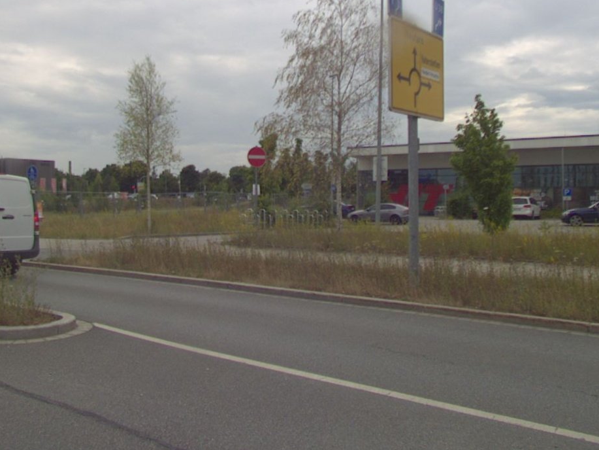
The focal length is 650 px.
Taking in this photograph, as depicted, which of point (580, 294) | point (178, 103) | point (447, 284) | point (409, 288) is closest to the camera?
point (580, 294)

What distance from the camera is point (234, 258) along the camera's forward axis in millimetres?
13375

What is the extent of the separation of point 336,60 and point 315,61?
0.66 m

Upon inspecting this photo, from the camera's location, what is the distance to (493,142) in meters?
21.7

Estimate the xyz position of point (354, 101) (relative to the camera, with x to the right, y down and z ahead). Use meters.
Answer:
(1.49, -3.30, 18.05)

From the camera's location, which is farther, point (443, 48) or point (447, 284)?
point (443, 48)

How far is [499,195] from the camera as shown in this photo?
22.1 meters

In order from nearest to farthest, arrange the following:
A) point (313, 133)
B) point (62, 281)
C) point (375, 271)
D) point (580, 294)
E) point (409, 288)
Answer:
point (580, 294)
point (409, 288)
point (375, 271)
point (62, 281)
point (313, 133)

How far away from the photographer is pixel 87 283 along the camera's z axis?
11.1 meters

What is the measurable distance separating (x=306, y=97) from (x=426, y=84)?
7.99 m

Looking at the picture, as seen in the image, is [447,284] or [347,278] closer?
[447,284]

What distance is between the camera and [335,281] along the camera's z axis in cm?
1143

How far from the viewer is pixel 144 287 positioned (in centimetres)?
1079

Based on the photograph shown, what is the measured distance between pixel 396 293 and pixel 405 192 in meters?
56.8

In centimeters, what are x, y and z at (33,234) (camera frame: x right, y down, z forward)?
(-470, 17, 1112)

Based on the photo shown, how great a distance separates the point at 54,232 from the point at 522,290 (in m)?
7.88

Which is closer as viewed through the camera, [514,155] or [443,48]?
[443,48]

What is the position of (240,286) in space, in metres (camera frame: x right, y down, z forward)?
(-0.97, 0.97, 10.55)

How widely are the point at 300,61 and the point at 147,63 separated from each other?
28.2 feet

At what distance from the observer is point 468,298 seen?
29.7 ft

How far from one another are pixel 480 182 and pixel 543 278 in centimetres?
1222

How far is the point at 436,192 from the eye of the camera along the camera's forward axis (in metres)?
64.5

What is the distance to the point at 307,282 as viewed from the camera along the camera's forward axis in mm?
10882
